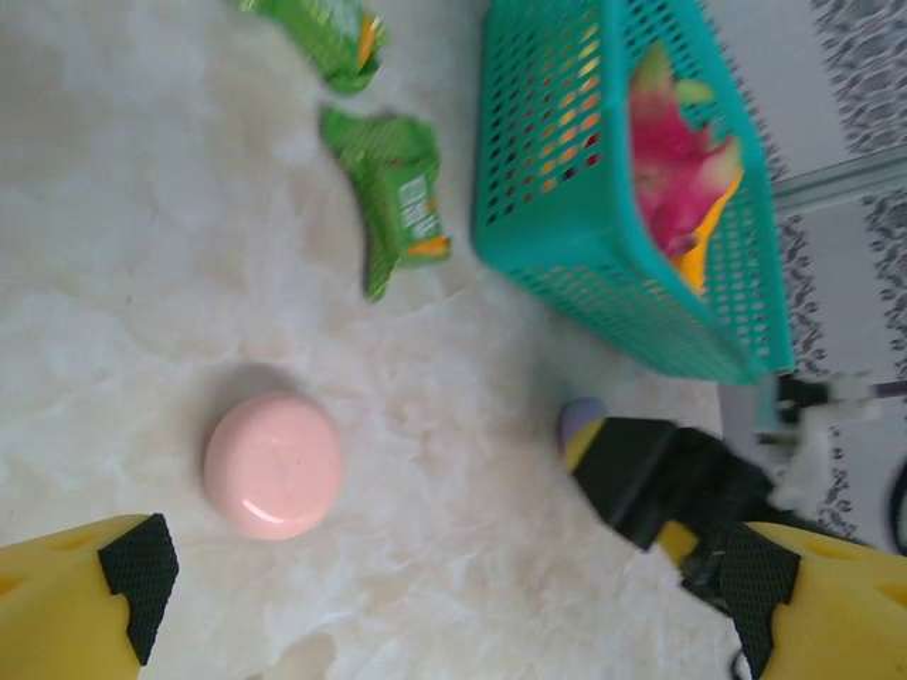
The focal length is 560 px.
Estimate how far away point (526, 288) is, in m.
0.34
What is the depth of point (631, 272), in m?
0.27
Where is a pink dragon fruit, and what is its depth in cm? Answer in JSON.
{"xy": [685, 170], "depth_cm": 33.8}
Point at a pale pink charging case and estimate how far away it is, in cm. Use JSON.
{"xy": [272, 459], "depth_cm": 17.9}
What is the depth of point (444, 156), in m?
0.31
